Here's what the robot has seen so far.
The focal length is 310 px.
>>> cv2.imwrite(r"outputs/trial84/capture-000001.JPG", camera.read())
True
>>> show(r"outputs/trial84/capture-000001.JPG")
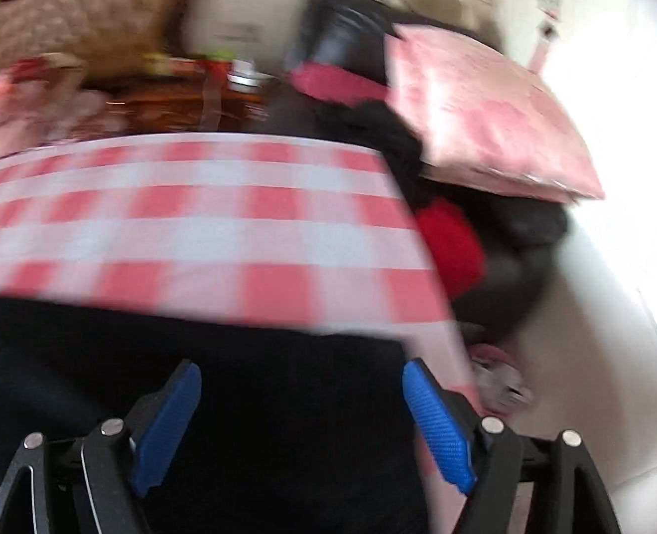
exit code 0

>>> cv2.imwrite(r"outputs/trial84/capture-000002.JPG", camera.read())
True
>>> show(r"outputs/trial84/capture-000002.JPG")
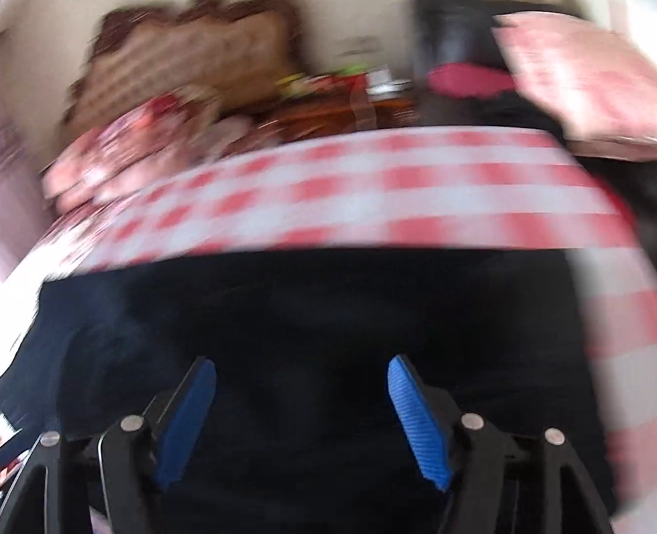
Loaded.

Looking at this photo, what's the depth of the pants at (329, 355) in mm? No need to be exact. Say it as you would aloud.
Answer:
two hundred five millimetres
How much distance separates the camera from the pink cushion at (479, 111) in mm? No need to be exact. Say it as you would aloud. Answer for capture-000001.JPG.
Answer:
five hundred fifty-seven millimetres
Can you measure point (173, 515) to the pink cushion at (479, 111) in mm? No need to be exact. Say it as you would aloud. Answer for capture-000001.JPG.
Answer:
seven hundred sixty-nine millimetres
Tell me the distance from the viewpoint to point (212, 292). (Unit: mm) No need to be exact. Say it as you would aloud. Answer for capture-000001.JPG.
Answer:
two hundred fourteen millimetres
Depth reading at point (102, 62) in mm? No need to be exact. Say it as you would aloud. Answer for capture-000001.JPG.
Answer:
nine hundred sixteen millimetres
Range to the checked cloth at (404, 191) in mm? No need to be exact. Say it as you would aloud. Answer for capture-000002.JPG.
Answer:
three hundred thirty-nine millimetres
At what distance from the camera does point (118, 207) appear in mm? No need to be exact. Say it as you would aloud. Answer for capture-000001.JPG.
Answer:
two hundred fifty-five millimetres
